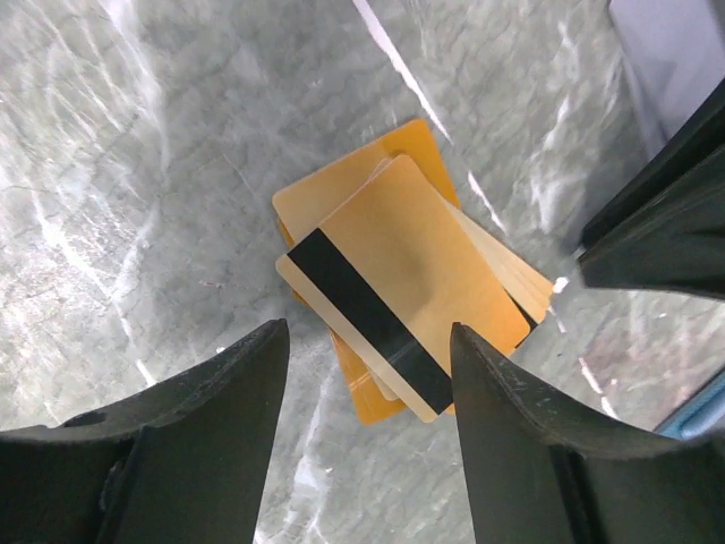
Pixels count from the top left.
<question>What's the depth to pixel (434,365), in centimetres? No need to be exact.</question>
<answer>17 centimetres</answer>
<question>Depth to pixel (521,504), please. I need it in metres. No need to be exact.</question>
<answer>0.07 metres</answer>
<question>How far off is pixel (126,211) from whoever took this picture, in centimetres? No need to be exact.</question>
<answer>14 centimetres</answer>
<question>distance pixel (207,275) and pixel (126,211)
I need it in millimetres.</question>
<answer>29 millimetres</answer>
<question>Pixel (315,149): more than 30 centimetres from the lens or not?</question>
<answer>no</answer>
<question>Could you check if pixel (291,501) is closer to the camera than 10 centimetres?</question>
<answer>no</answer>
